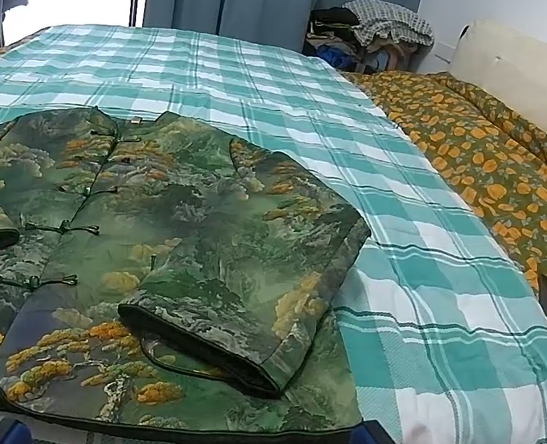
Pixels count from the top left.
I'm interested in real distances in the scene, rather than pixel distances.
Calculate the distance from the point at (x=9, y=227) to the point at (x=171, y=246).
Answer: About 16.6cm.
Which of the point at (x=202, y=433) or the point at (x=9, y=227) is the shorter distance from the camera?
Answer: The point at (x=202, y=433).
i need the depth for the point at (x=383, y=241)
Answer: About 62.6cm.
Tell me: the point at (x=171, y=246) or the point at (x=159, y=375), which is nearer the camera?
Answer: The point at (x=159, y=375).
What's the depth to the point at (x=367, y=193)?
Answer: About 75.6cm.
